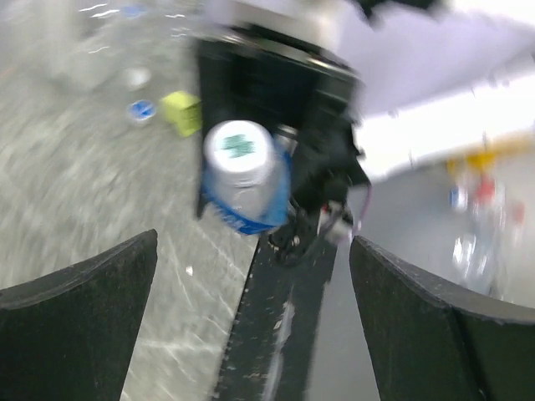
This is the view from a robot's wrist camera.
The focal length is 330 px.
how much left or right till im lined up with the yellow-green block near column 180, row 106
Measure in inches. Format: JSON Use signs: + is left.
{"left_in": 4.5}
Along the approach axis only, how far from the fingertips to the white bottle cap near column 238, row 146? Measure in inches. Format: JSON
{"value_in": 1.8}
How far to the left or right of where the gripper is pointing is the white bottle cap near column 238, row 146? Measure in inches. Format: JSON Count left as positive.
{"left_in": 0.3}
